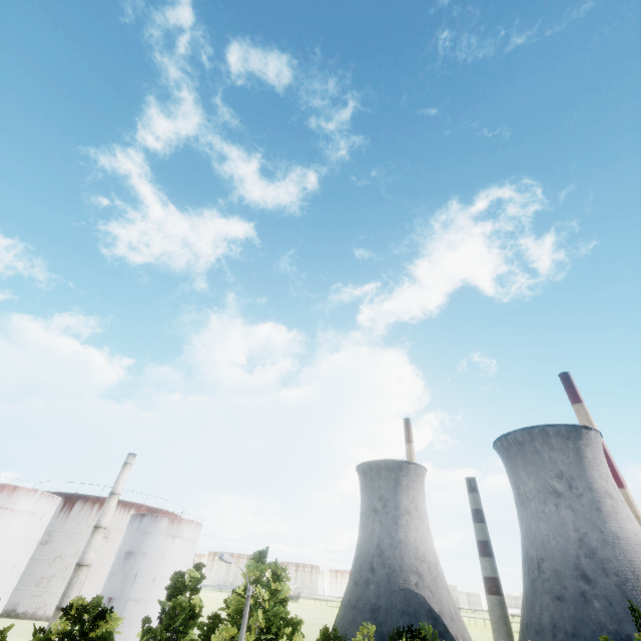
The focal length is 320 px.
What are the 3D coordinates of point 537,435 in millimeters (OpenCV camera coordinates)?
(52687, 27865, 77875)

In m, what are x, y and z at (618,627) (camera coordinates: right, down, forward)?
(49.16, 50.64, 52.88)

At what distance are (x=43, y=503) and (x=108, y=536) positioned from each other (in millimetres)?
40133

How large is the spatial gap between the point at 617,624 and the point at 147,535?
79987 millimetres

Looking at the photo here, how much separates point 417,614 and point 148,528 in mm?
68239

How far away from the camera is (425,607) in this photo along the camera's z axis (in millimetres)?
79750

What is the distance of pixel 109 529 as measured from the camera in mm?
78312

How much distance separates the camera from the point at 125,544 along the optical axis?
2156 inches

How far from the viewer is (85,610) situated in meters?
28.0

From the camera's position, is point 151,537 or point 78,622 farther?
point 151,537

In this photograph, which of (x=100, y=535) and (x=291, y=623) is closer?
(x=291, y=623)

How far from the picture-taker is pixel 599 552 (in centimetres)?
6109

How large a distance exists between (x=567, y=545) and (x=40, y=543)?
114 metres

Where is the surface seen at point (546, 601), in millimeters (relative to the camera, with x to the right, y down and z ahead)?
(43448, 54046, 61656)

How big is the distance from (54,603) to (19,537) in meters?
40.8

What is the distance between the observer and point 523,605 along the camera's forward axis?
221ft

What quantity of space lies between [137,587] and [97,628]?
30.2 metres

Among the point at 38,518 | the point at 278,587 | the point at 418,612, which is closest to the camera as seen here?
the point at 278,587

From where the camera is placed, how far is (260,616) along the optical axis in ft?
67.7

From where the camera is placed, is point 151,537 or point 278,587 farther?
point 151,537

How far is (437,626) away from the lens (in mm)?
77125

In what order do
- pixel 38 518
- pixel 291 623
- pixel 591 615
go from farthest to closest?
1. pixel 591 615
2. pixel 38 518
3. pixel 291 623

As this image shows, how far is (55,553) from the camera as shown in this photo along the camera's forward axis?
238 feet
